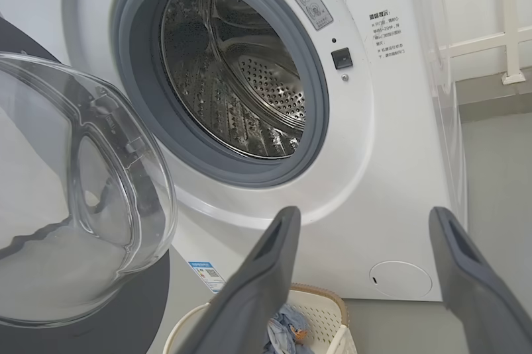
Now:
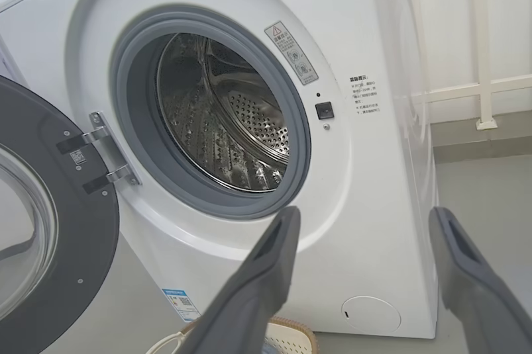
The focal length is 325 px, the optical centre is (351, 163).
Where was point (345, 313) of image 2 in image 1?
[373, 279]
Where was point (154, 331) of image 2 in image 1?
[185, 303]
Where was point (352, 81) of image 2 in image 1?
[372, 18]
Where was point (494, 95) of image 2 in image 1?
[522, 45]
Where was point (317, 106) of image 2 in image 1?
[333, 54]
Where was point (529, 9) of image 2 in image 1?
out of view
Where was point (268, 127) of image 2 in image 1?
[282, 92]
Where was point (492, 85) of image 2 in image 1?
[519, 34]
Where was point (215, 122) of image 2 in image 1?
[227, 91]
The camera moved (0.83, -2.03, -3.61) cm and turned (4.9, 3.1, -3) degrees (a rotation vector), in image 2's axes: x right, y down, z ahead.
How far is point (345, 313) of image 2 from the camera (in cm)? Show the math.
Match in image 1: (373, 279)
Lens distortion: small
With the camera's turn undone = (373, 279) rotated by (-4.9, -3.1, 3) degrees = (349, 312)
Parallax in x = 349 - 345 = 4 px, too small to triangulate
Depth: about 55.9 cm
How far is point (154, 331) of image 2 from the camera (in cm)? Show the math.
Match in image 1: (185, 303)
Lens distortion: small
With the camera's turn undone = (185, 303) rotated by (-4.9, -3.1, 3) degrees = (146, 332)
Parallax in x = 146 - 154 = -8 px, too small to triangulate
Depth: about 73.4 cm
